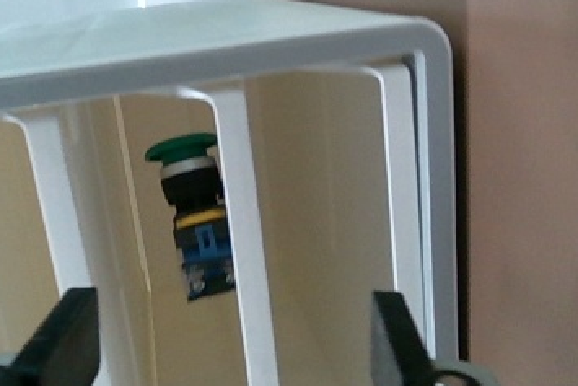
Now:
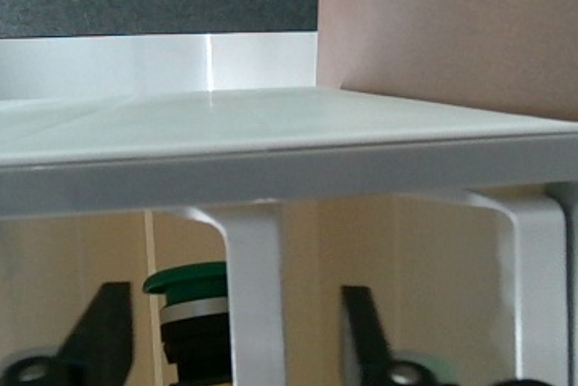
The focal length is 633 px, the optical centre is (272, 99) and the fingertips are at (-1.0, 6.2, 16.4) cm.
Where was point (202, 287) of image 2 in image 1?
[186, 151]
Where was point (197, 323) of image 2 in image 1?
[186, 176]
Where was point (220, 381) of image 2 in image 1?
[209, 209]
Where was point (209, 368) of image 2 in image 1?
[199, 203]
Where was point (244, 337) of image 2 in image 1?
[231, 171]
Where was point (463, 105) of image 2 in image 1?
[357, 7]
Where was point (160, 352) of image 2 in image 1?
[162, 198]
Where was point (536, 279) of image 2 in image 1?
[396, 114]
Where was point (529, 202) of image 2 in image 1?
[391, 67]
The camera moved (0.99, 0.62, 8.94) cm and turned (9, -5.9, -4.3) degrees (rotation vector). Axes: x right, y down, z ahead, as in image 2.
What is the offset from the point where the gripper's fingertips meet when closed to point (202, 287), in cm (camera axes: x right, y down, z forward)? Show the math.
Match in image 1: (186, 151)
Lens distortion: small
Without the rotation = (186, 151) rotated by (-9, 5.9, 4.3) degrees = (243, 248)
Disparity in x = 243 - 202 = 41 px
Pixels from centre = 243 - 272 = -29 px
Depth = (focal length * move right - pixels from centre * move ahead) / disparity = (633 * 0.99 - (-29) * 8.94) / 41 = (626.67 - (-259.26)) / 41 = 885.93 / 41 = 21.6 cm
Right of the camera = (x - centre x) * depth / focal length = (202 - 272) * 21.6 / 633 = -2.4 cm
Down from the camera = (y - centre y) * depth / focal length = (287 - 99) * 21.6 / 633 = 6.4 cm
From the fingertips = (right, down, depth) - fingertips = (-2.4, 6.4, 21.6) - (-1.0, 6.2, 16.4) = (-1.4, 0.2, 5.2) cm
Between the fingers? no
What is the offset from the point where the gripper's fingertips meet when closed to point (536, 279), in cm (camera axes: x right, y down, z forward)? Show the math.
Match in image 1: (396, 114)
Lens distortion: small
Without the rotation = (396, 114) rotated by (-9, 5.9, 4.3) degrees = (463, 229)
Disparity in x = 463 - 536 = -73 px
Pixels from centre = 463 - 272 = 191 px
Depth = (focal length * move right - pixels from centre * move ahead) / disparity = (633 * 0.99 - 191 * 8.94) / (-73) = (626.67 - 1707.54) / (-73) = -1080.87 / (-73) = 14.8 cm
Right of the camera = (x - centre x) * depth / focal length = (536 - 272) * 14.8 / 633 = 6.2 cm
Down from the camera = (y - centre y) * depth / focal length = (279 - 99) * 14.8 / 633 = 4.2 cm
From the fingertips = (right, down, depth) - fingertips = (6.2, 4.2, 14.8) - (-1.0, 6.2, 16.4) = (7.2, -2.0, -1.6) cm
Between the fingers? no
